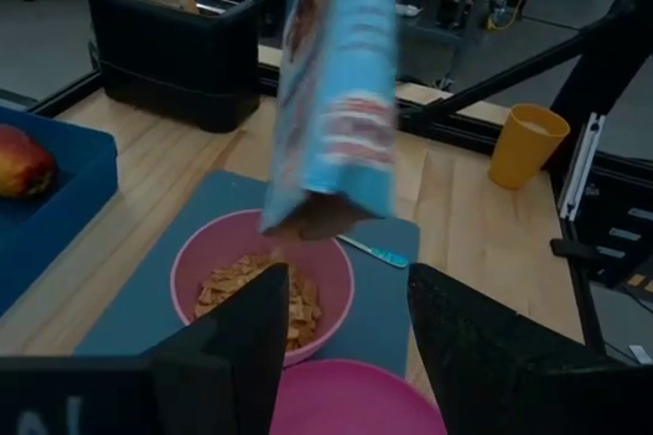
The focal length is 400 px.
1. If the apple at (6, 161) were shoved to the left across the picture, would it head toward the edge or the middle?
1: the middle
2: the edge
2
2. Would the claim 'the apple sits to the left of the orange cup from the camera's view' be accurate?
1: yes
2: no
1
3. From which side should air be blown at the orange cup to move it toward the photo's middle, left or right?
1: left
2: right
2
